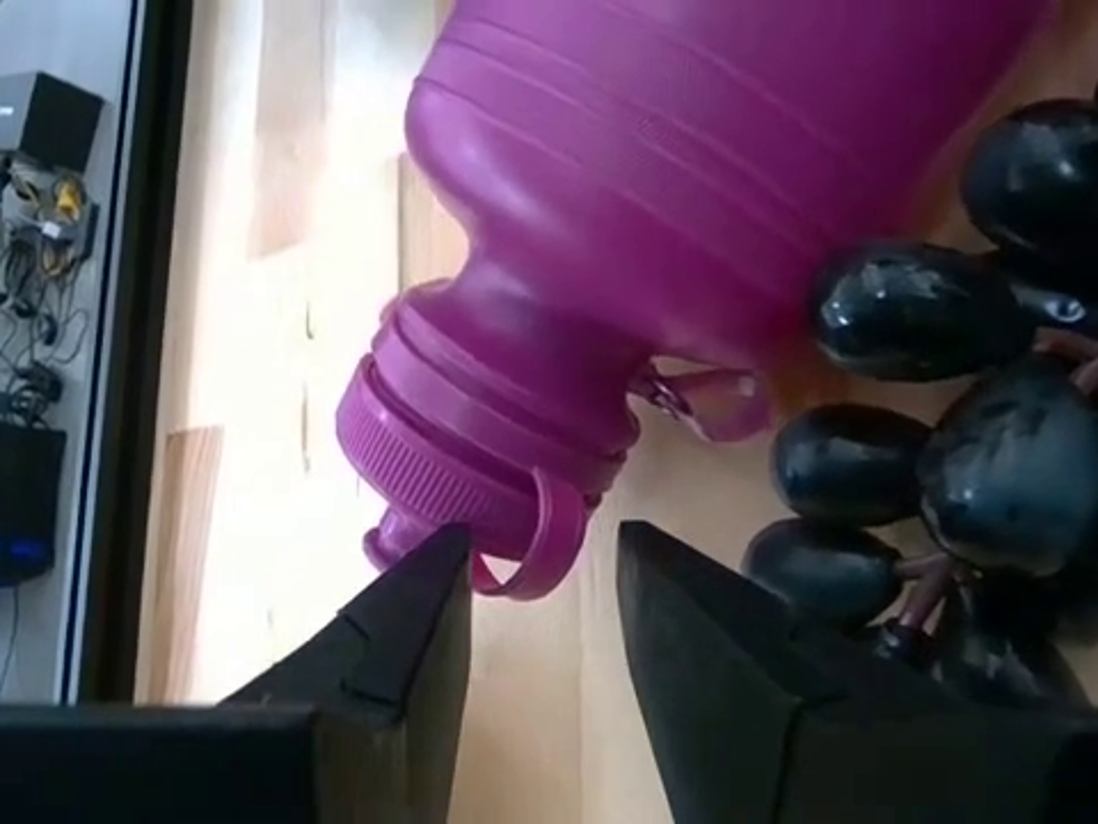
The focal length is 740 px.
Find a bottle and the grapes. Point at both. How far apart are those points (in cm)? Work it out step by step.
Bottle: at (703, 207), depth ~ 8.8 cm
Grapes: at (991, 392), depth ~ 8.0 cm
Offset in the image plane ~ 3.7 cm
Depth offset = 8.8 - 8.0 = 0.8 cm
Total distance = sqrt(offset in the image plane**2 + depth offset**2) = sqrt(3.7**2 + 0.8**2) = 3.8 cm
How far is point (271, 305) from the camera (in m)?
0.244
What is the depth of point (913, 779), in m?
0.045
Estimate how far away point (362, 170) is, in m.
0.223
